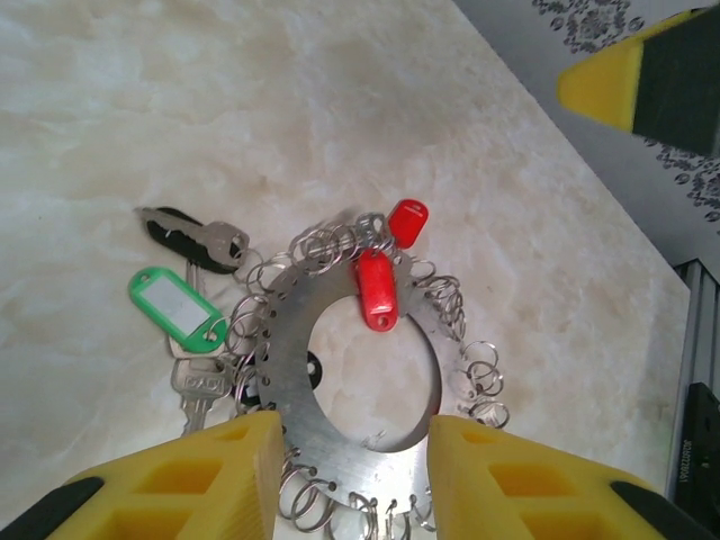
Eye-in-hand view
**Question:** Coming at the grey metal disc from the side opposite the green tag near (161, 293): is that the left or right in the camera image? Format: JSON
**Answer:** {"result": "right"}

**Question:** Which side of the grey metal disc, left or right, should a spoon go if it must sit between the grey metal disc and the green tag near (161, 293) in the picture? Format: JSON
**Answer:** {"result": "left"}

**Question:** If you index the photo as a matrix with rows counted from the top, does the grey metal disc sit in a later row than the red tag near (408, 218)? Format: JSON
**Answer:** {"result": "yes"}

